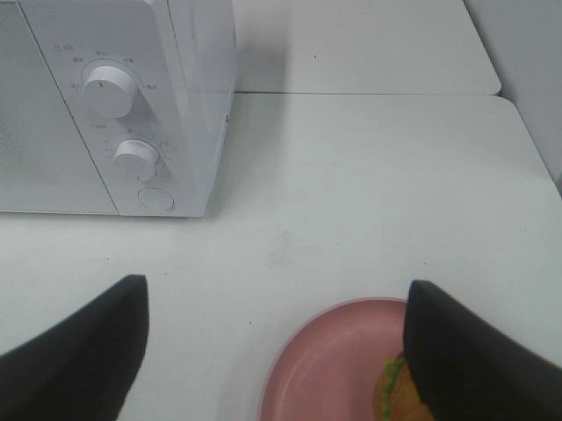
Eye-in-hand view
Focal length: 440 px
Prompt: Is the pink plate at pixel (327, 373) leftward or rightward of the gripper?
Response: The answer is right.

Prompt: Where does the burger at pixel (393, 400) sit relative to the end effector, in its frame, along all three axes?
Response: 0.078 m to the right, 0.163 m down and 0.125 m forward from the fingertips.

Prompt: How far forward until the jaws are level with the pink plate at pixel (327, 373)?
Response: 0.190 m.

